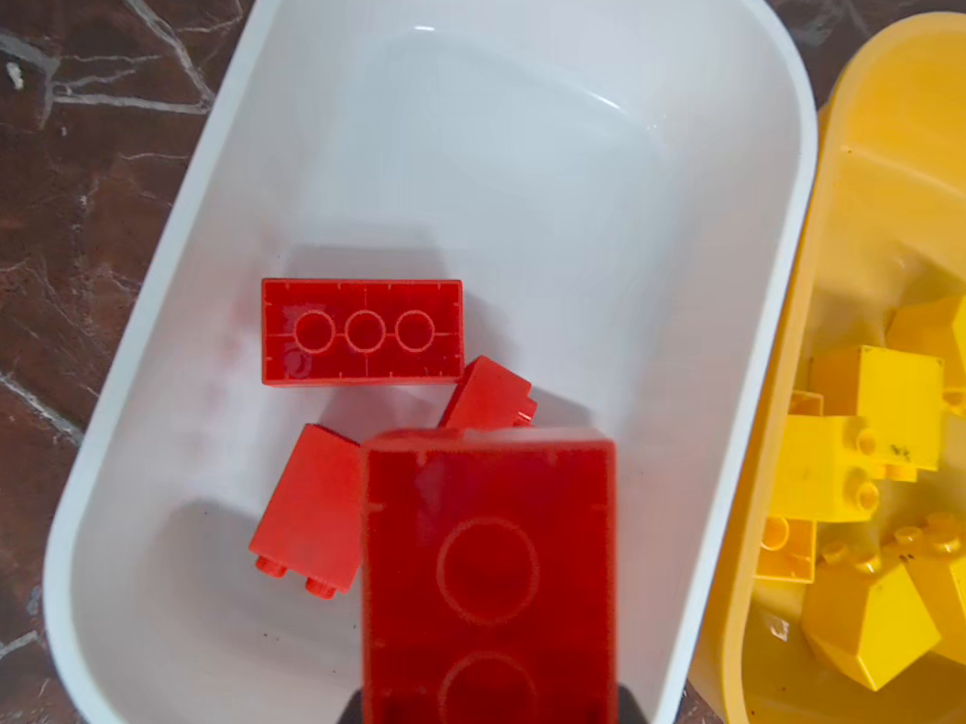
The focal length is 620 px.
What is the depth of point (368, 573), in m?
0.07
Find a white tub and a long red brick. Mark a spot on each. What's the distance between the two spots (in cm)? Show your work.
White tub: pixel (521, 114), depth: about 23.7 cm
Long red brick: pixel (488, 590), depth: about 7.4 cm
Gap in the image plane: about 11.8 cm
Depth gap = 23.7 - 7.4 = 16.3 cm
Total distance = sqrt(gap in the image plane^2 + depth gap^2) = sqrt(11.8^2 + 16.3^2) = 20.1 cm
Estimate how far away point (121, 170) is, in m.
0.21
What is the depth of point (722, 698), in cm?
17.1
